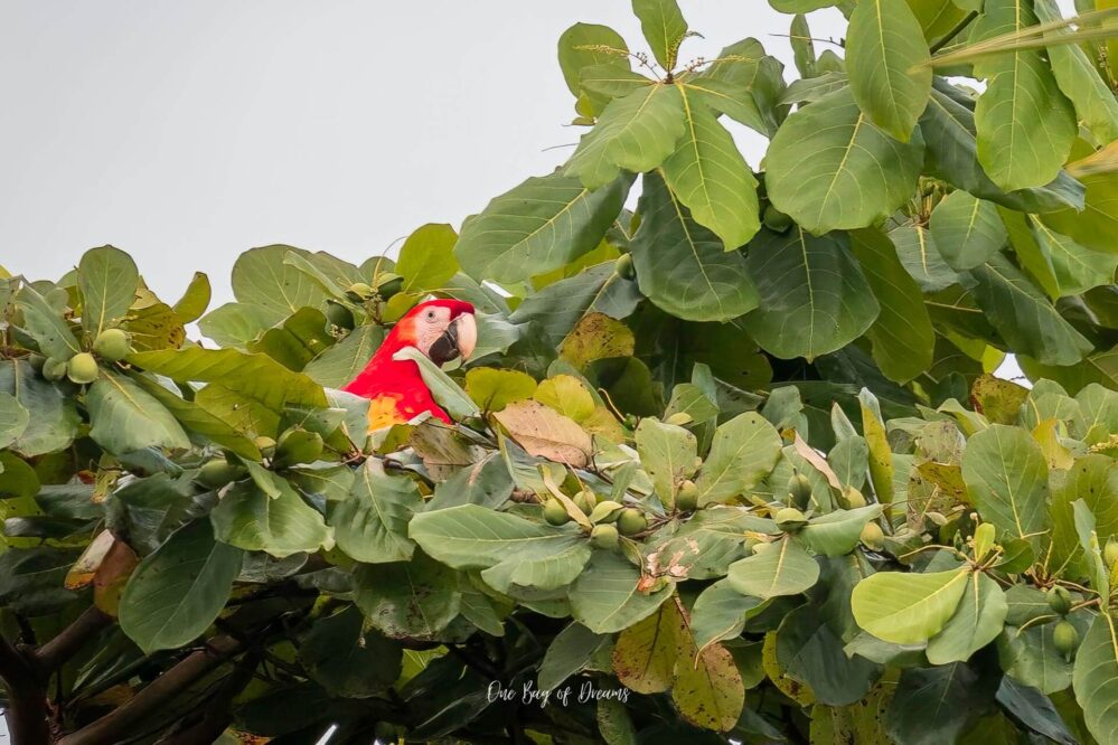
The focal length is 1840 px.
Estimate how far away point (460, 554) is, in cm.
236.0
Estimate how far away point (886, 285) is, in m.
3.227
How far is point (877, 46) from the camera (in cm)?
286.9
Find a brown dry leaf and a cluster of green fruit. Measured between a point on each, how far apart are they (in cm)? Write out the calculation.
Brown dry leaf: at (546, 433), depth ≈ 251.6 cm
Cluster of green fruit: at (600, 518), depth ≈ 241.5 cm
Gap in the image plane ≈ 13.0 cm
Depth gap = 251.6 − 241.5 = 10.1 cm
Total distance = √(gap in the image plane² + depth gap²) = √(13.0² + 10.1²) = 16.5 cm
